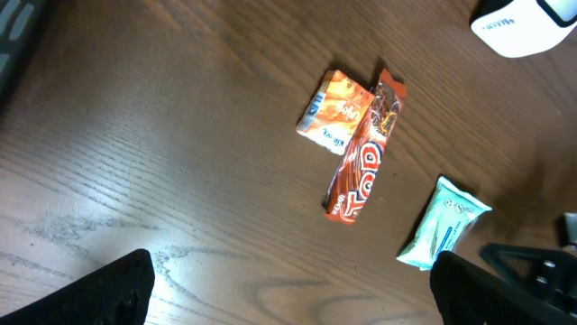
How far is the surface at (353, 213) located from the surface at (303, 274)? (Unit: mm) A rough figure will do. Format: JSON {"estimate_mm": 103}
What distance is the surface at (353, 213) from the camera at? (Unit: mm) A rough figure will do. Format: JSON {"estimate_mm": 339}
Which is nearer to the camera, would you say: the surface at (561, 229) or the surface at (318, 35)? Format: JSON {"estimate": "surface at (318, 35)"}
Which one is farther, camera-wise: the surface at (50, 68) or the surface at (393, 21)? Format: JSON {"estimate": "surface at (393, 21)"}
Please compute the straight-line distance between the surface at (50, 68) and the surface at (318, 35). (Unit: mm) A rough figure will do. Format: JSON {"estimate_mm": 241}
